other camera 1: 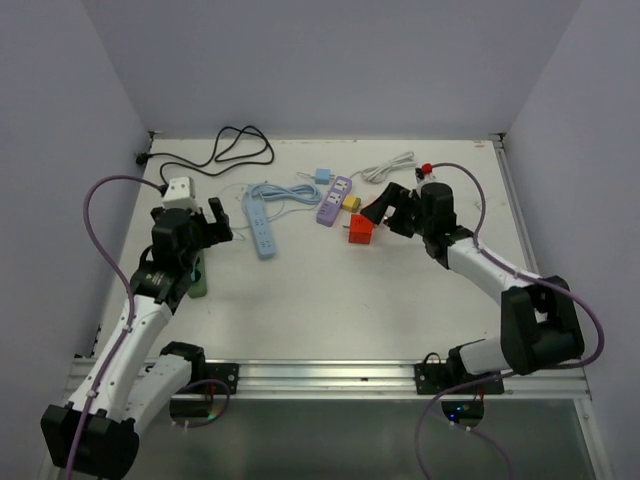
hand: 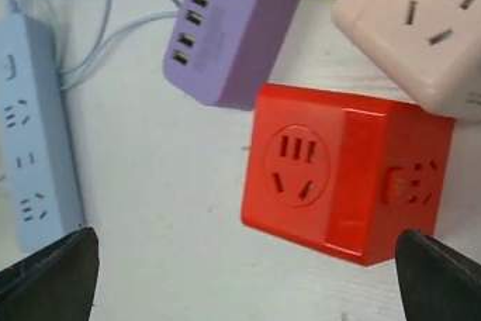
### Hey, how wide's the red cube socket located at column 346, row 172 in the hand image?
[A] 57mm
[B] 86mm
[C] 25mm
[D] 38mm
A

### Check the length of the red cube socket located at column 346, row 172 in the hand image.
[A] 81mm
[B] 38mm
A

